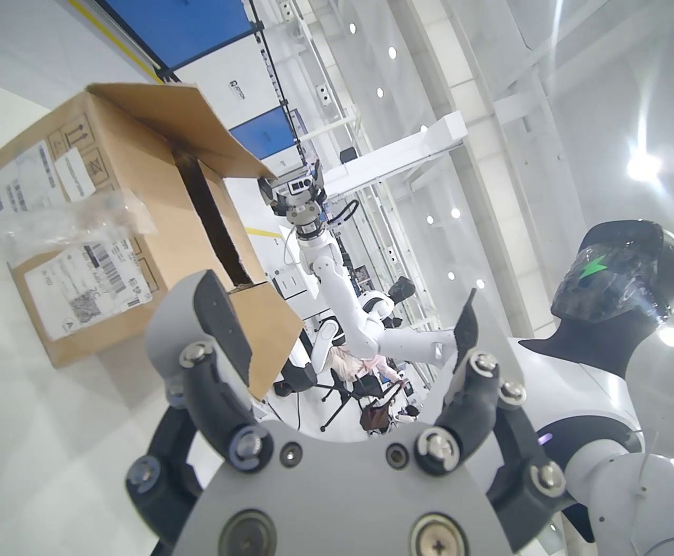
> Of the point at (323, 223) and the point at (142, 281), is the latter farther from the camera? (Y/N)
N.
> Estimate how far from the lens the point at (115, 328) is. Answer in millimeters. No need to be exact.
228
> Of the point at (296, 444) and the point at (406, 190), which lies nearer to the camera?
point at (296, 444)
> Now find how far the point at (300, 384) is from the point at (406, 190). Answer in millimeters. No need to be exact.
5436
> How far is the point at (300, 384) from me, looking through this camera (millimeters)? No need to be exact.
2115
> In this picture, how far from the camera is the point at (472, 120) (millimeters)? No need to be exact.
3789
